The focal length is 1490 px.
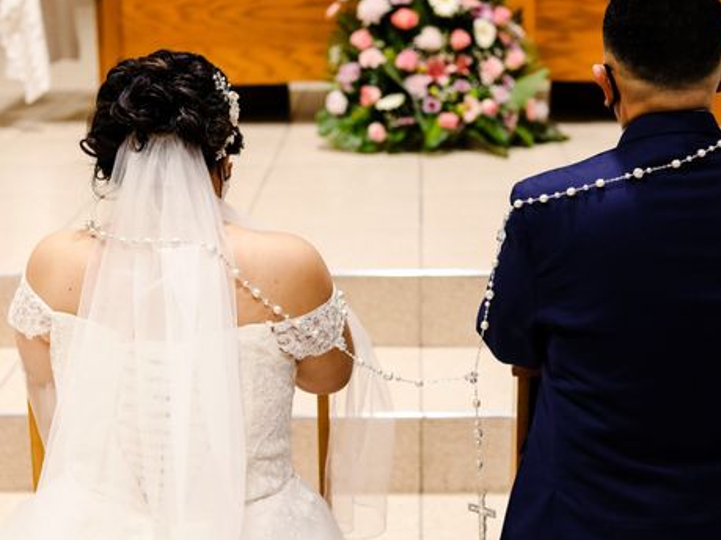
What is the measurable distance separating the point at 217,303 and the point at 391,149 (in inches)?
132

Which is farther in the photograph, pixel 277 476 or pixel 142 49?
pixel 142 49

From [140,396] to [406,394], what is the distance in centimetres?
150

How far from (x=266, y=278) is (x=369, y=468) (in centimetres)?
65

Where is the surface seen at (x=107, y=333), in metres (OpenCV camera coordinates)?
(-0.38, 0.10, 2.25)

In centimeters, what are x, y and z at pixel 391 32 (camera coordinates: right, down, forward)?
(11, -85, 532)

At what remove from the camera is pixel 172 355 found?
224 centimetres

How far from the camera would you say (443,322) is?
3.94 metres

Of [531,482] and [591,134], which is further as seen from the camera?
[591,134]

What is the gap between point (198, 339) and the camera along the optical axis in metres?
2.23

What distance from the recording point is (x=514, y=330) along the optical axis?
1906mm

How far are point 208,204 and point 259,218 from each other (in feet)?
7.56

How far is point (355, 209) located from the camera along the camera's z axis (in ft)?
15.3

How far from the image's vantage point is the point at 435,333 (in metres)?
3.96

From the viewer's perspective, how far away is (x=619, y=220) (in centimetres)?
179

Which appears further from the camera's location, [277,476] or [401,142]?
[401,142]

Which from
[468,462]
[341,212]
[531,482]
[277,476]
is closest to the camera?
[531,482]

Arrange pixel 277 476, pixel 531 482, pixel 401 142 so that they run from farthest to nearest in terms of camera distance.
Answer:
pixel 401 142 → pixel 277 476 → pixel 531 482

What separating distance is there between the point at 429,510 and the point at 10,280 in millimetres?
1331

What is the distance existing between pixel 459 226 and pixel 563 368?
2.57 metres

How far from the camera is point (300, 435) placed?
354cm

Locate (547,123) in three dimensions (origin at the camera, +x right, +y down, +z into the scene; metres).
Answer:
(0.72, -0.56, 5.69)

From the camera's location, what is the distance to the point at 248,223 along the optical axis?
2443 millimetres
